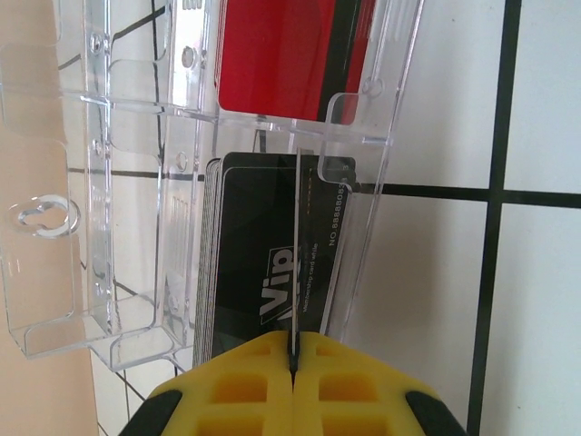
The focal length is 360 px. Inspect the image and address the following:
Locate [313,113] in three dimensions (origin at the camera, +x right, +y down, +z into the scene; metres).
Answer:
(0.008, -0.035, 0.120)

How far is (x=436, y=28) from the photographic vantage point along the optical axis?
4.37 inches

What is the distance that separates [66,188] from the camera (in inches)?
15.18

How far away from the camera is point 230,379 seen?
7.1cm

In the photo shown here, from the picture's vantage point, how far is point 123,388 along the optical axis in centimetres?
34.8

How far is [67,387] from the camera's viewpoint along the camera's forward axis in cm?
42.1

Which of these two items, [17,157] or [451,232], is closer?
[451,232]

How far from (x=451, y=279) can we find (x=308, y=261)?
0.159 ft

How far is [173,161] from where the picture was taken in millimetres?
228

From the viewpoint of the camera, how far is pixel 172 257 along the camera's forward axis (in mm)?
246

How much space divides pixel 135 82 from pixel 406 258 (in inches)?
8.68

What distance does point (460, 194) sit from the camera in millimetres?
112

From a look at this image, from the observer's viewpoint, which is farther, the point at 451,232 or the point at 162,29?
the point at 162,29

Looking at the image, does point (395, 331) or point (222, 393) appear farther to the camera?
point (395, 331)

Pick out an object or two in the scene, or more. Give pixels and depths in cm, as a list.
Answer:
- thin card (295, 272): 12.6 cm

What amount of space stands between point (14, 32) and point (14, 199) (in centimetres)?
16.2

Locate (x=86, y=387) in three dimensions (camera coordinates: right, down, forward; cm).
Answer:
(-24.4, 20.2, 43.0)

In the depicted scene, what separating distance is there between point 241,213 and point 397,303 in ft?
0.22
